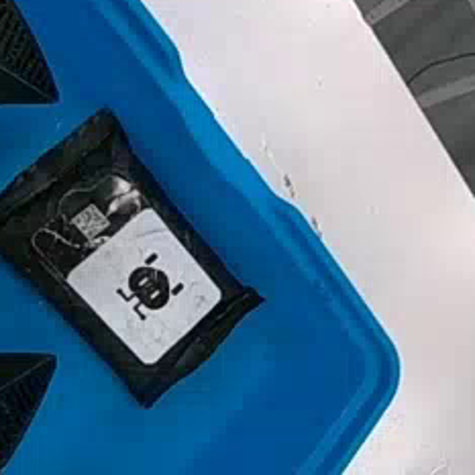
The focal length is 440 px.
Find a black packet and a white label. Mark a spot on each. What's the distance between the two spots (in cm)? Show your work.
Black packet: at (84, 225), depth ≈ 22.1 cm
White label: at (141, 282), depth ≈ 23.2 cm
Offset across the image ≈ 4.0 cm
Depth offset = 23.2 − 22.1 = 1.1 cm
Total distance = √(offset across the image² + depth offset²) = √(4.0² + 1.1²) = 4.1 cm
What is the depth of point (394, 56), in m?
1.39
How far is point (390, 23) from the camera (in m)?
1.39
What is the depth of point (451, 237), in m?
0.37
